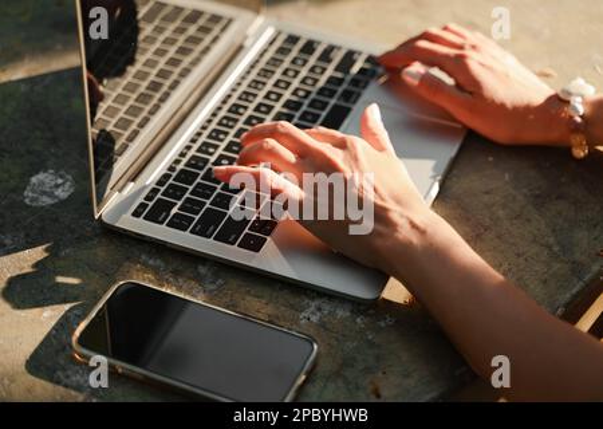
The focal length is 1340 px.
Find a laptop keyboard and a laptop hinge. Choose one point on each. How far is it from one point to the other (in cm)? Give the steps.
Laptop keyboard: pixel (244, 106), depth ≈ 119.5 cm
Laptop hinge: pixel (178, 117), depth ≈ 117.3 cm
Offset across the image ≈ 5.8 cm
Depth offset = 119.5 − 117.3 = 2.2 cm
Total distance = √(offset across the image² + depth offset²) = √(5.8² + 2.2²) = 6.2 cm
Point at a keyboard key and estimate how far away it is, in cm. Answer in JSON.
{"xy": [208, 223], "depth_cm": 108.4}
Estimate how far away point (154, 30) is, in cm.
116.4
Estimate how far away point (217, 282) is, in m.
1.063
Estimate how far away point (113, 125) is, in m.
1.087
